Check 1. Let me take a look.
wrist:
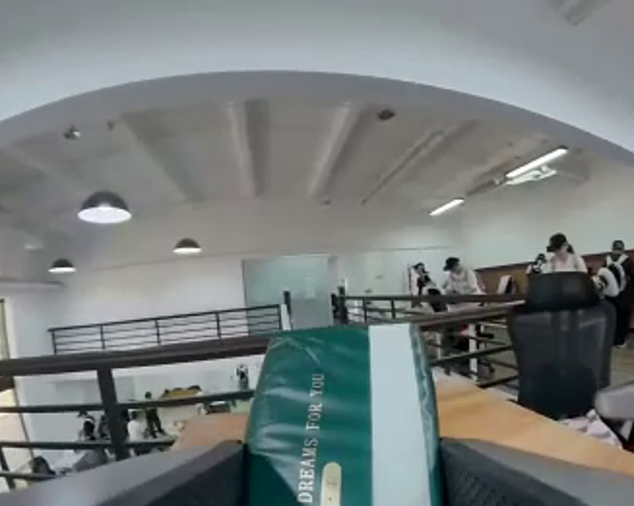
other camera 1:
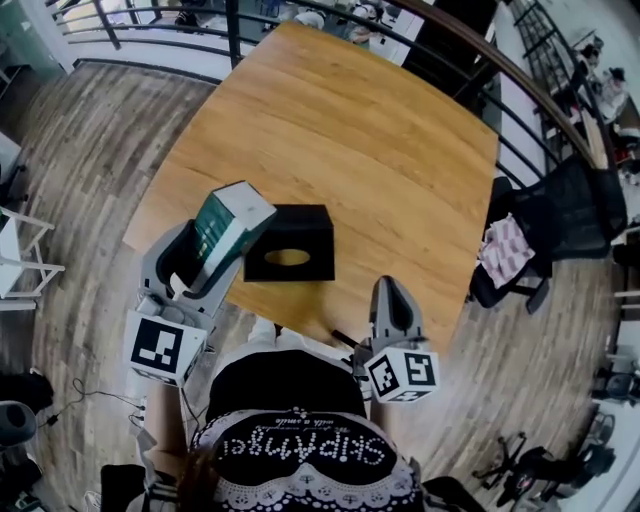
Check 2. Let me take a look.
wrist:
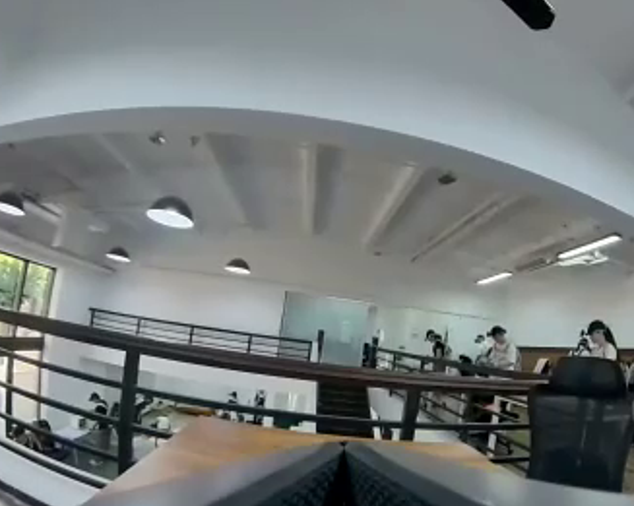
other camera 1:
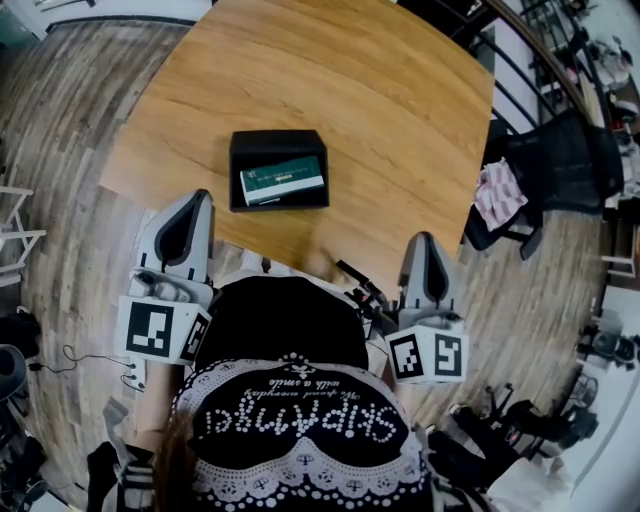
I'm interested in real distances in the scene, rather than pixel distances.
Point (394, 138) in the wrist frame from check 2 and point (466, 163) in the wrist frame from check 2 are 0.43m apart.
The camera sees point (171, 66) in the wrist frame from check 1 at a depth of 1.15m.
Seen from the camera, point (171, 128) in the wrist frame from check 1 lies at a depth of 3.85m.
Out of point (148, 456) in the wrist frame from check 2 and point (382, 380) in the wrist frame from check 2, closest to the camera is point (148, 456) in the wrist frame from check 2.
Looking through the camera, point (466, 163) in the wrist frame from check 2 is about 1.48m away.
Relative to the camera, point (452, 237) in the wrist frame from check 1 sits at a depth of 7.21m.
